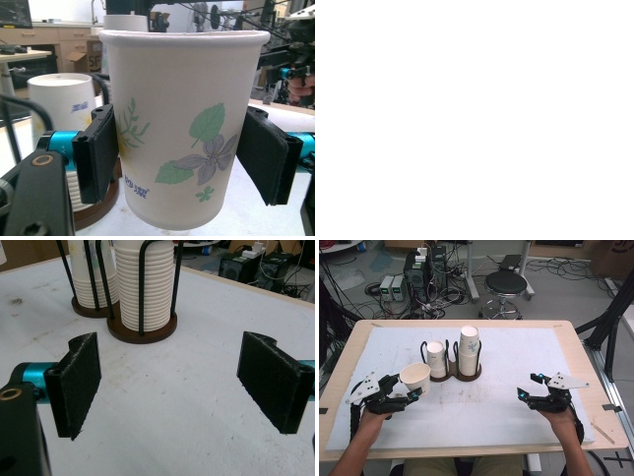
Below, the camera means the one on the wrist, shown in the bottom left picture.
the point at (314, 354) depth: 27.9 cm
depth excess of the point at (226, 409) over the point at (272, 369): 12.9 cm
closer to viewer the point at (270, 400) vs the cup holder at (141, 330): the point at (270, 400)
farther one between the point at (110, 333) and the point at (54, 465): the point at (110, 333)
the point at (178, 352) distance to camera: 28.1 cm
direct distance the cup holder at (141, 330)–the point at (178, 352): 5.8 cm
